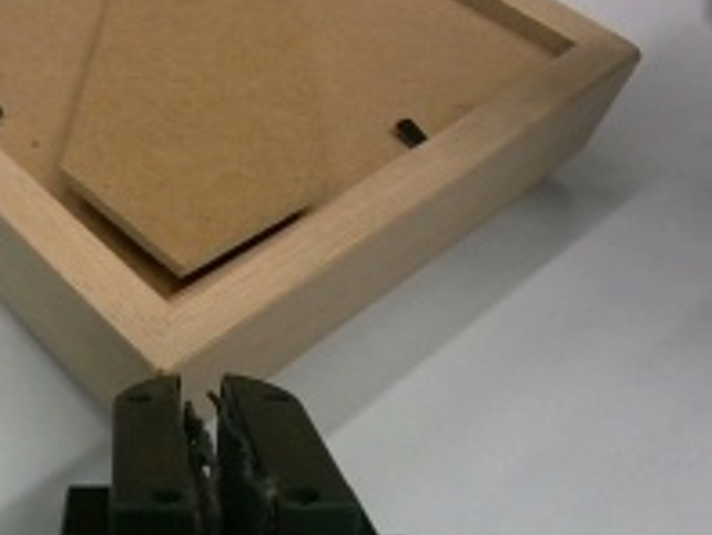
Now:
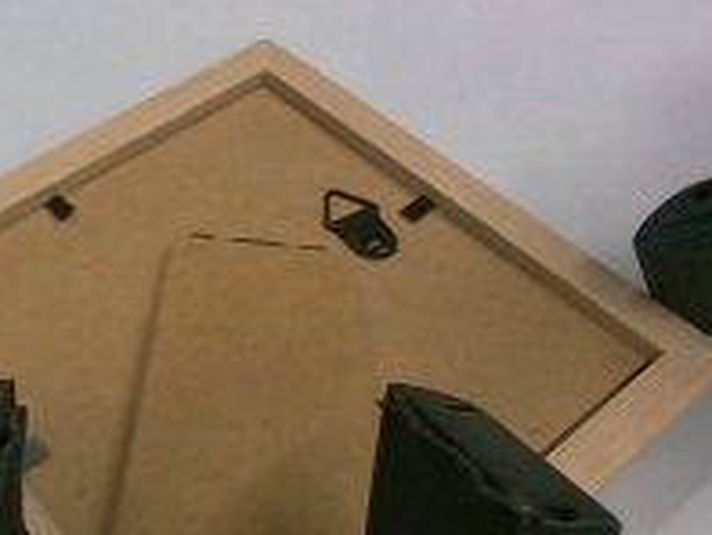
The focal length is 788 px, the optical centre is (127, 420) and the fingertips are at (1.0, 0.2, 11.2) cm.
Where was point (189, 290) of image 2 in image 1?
out of view
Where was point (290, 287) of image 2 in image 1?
out of view
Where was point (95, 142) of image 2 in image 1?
out of view
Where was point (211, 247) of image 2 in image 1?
out of view
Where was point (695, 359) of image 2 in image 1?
[604, 49]
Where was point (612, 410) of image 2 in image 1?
[523, 86]
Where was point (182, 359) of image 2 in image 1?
[131, 36]
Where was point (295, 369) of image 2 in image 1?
[237, 45]
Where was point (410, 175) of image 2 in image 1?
out of view
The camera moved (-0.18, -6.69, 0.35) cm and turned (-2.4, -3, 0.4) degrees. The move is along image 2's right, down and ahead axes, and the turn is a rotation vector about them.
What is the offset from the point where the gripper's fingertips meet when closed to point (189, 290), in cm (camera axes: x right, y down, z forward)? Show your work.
Match in image 1: out of view, so can't triangulate
Estimated depth ≈ 14.8 cm
Right of the camera = (x − centre x) × depth ÷ focal length = (189 − 127) × 14.8 ÷ 788 = 1.2 cm
Down from the camera = (y − centre y) × depth ÷ focal length = (290 − 420) × 14.8 ÷ 788 = -2.4 cm
Offset = (right, down, depth) − fingertips = (1.2, -2.4, 14.8) − (1.0, 0.2, 11.2) = (0.2, -2.6, 3.6) cm
Is that point where the fingertips would close? no
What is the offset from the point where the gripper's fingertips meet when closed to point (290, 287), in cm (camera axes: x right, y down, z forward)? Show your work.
Match in image 1: out of view, so can't triangulate
Estimated depth ≈ 14.7 cm
Right of the camera = (x − centre x) × depth ÷ focal length = (290 − 127) × 14.7 ÷ 788 = 3.0 cm
Down from the camera = (y − centre y) × depth ÷ focal length = (287 − 420) × 14.7 ÷ 788 = -2.5 cm
Offset = (right, down, depth) − fingertips = (3.0, -2.5, 14.7) − (1.0, 0.2, 11.2) = (2.0, -2.7, 3.5) cm
Is that point where the fingertips would close? no
